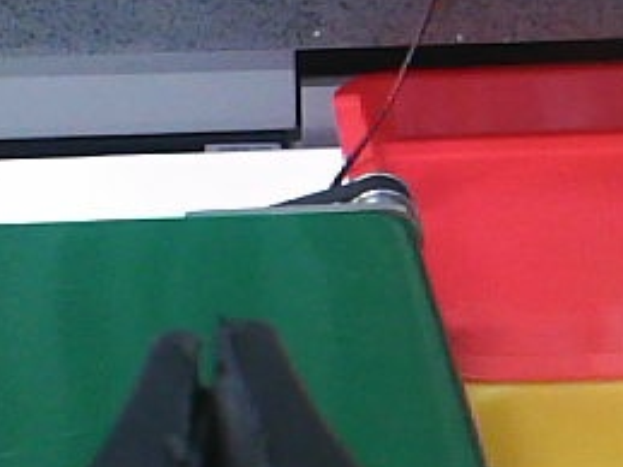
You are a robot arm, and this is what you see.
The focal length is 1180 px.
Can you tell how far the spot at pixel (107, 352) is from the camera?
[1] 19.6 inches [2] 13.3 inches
2
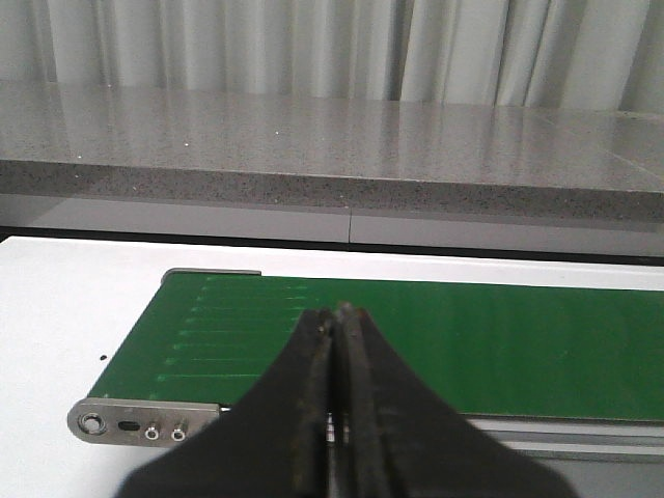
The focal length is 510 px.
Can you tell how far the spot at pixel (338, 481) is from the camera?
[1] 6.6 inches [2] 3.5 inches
2
